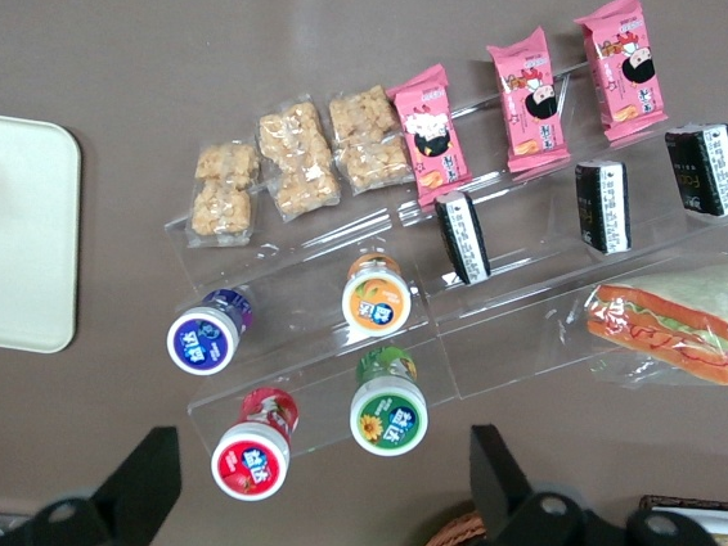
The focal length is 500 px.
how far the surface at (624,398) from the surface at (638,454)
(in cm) 7.7 cm.
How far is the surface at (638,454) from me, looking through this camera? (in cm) 61.1 cm.
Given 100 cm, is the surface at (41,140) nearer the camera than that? Yes.
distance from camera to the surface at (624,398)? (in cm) 59.5 cm.
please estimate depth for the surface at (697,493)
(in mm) 622 mm.
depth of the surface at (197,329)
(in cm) 40.1 cm.
